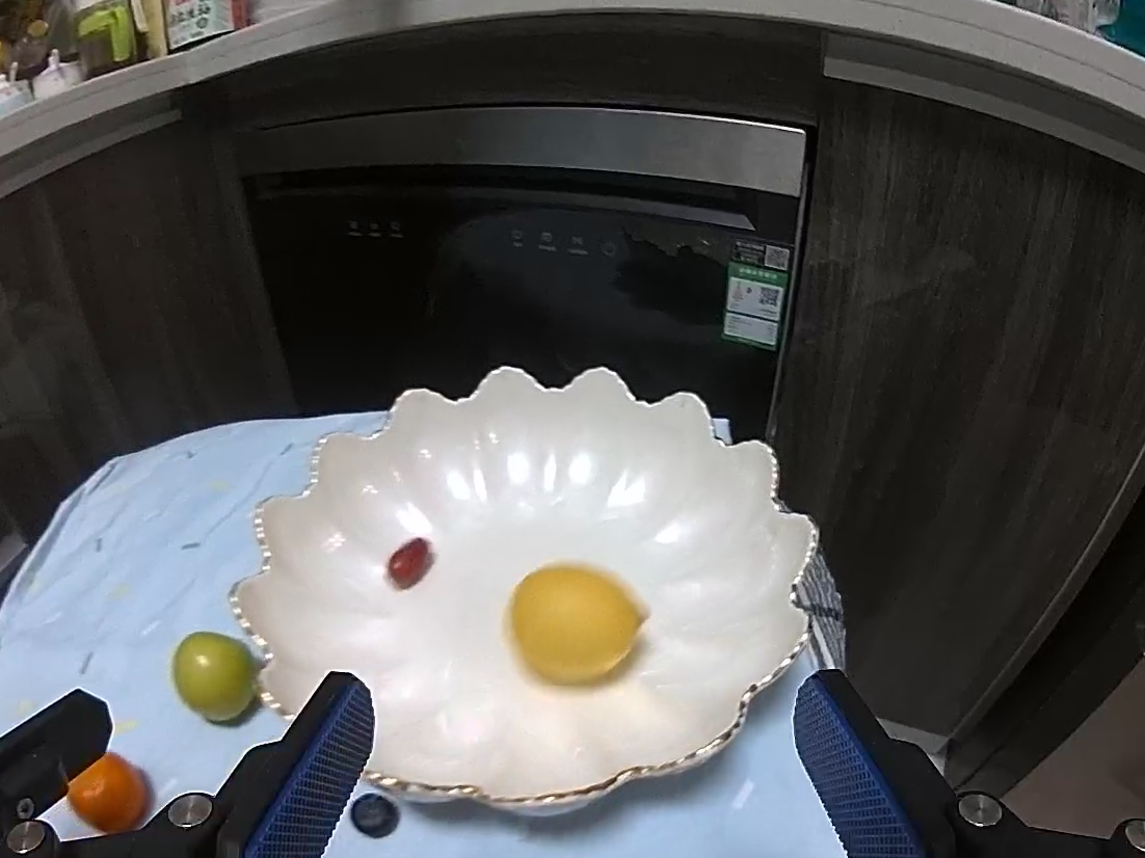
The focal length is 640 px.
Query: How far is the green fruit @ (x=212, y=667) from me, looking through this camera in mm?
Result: 277
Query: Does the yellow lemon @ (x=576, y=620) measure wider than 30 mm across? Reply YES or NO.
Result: YES
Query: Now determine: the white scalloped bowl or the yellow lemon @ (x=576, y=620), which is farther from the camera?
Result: white scalloped bowl
